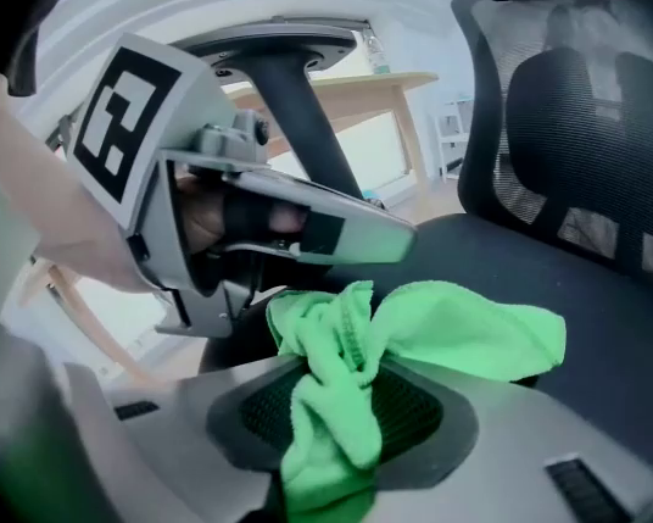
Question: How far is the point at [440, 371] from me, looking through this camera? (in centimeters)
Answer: It's 6.9 centimeters away.

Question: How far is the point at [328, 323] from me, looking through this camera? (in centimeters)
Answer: The camera is 9.9 centimeters from the point at [328, 323].

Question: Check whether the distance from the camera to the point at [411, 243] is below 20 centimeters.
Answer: yep

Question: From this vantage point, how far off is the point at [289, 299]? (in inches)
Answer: 4.8 inches, roughly.

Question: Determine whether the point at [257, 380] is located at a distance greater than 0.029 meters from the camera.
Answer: yep

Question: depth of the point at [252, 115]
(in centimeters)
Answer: Maybe 8.8 centimeters.

